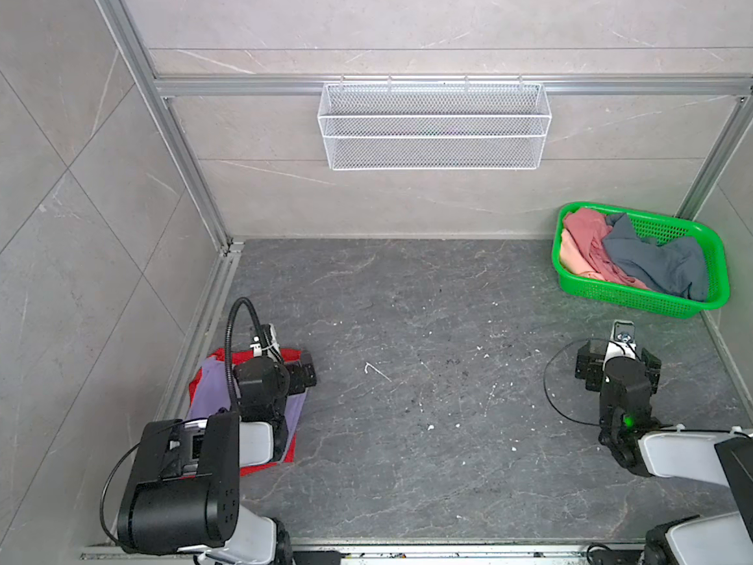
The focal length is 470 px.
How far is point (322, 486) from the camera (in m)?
0.84
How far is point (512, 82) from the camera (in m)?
0.91
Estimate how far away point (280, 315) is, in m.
1.08
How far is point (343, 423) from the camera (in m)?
0.92
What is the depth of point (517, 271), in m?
1.17
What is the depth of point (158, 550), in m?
0.44
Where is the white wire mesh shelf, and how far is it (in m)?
(353, 131), 0.895 m
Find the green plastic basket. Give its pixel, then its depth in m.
(649, 226), 1.159 m
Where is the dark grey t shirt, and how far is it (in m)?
(677, 267), 1.080 m
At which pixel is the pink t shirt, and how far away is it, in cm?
(583, 251), 105.9 cm
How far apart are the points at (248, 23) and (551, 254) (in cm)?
76.0
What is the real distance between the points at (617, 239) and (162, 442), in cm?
97.3
